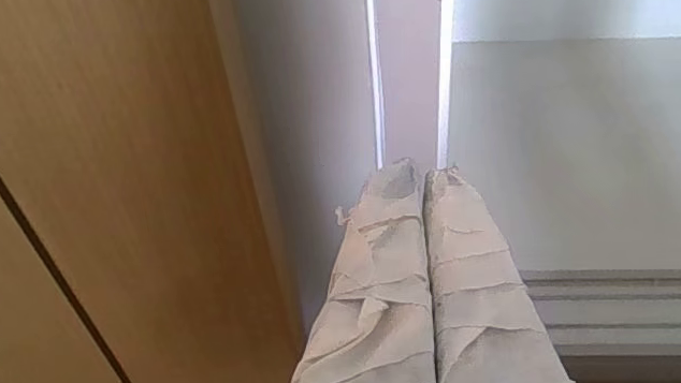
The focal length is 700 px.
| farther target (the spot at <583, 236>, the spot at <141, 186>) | spot at <583, 236> |
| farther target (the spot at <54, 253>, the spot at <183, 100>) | spot at <54, 253> |
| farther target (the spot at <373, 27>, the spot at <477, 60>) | spot at <477, 60> |
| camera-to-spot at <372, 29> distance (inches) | 19.0 |
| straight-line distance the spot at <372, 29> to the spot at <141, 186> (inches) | 7.5 |
